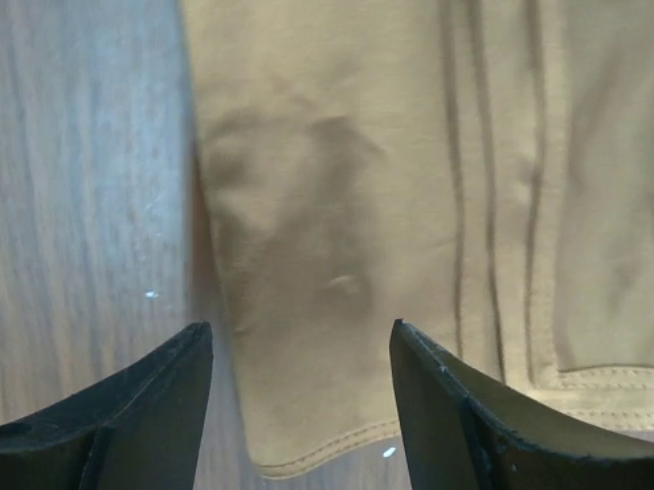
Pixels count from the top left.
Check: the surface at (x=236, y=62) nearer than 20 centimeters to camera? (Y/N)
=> Y
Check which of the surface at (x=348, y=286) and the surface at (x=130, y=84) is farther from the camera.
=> the surface at (x=348, y=286)
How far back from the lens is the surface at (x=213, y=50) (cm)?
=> about 15.0 centimeters
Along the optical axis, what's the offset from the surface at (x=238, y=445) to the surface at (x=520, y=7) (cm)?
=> about -3.6 centimeters
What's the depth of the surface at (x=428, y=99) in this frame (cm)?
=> about 16.2 centimeters
